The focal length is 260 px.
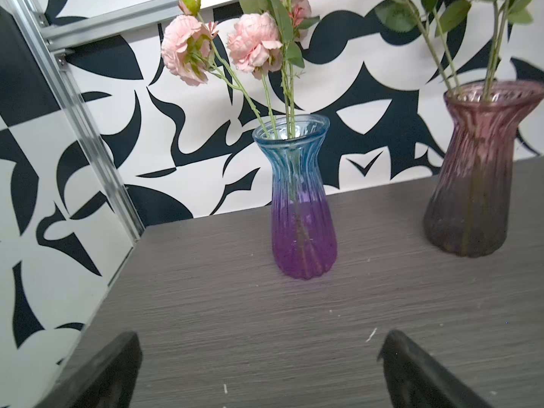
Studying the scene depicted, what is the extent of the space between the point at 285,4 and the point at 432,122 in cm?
42.1

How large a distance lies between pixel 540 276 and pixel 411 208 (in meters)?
0.20

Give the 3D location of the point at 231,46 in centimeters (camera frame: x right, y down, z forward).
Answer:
(-5.1, -18.6, 31.9)

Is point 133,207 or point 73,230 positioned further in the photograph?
point 133,207

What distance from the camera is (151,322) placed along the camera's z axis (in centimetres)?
38.0

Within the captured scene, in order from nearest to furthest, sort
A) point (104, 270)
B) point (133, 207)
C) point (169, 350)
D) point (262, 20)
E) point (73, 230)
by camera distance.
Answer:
point (262, 20)
point (169, 350)
point (73, 230)
point (104, 270)
point (133, 207)

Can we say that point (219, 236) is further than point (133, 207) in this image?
No

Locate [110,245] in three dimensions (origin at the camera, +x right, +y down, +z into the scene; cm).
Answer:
(-37.2, 8.8, 56.1)

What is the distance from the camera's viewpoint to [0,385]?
0.32m

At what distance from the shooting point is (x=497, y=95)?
1.172ft

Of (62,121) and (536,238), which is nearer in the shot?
(536,238)

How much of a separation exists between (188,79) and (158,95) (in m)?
0.24

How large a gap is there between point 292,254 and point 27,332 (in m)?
0.42

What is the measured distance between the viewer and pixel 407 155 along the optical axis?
0.62 m

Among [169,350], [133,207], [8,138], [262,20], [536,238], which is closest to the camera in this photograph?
[262,20]

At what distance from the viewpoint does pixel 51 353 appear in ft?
1.26

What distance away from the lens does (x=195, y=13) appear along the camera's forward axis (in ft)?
1.10

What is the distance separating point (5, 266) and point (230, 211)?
16.57 inches

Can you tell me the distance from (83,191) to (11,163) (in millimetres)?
144

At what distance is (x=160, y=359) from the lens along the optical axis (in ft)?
1.08

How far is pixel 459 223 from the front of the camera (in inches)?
15.03

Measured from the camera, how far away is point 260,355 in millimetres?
320

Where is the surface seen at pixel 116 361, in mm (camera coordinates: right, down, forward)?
(-51, 48, 80)
